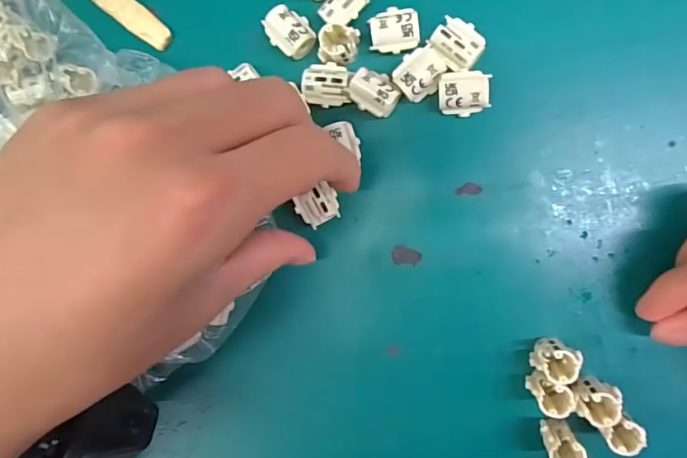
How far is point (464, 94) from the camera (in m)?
0.205
